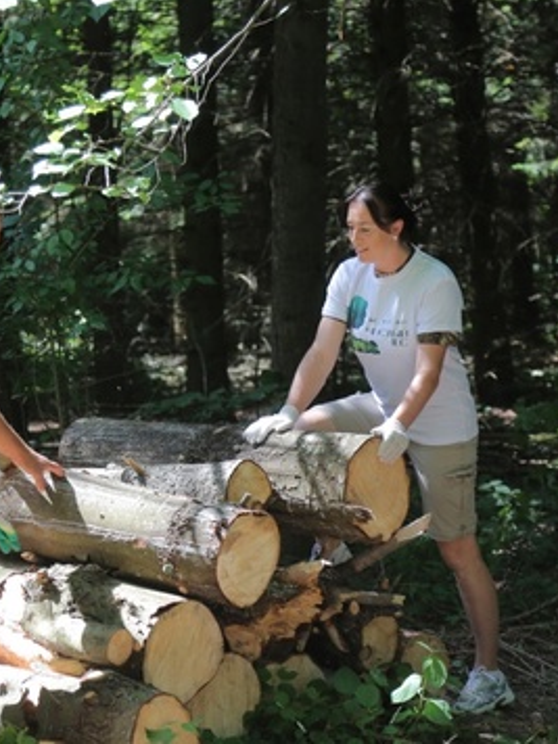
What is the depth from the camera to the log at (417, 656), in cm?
543.4
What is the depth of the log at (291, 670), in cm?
520.7
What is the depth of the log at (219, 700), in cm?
488.7
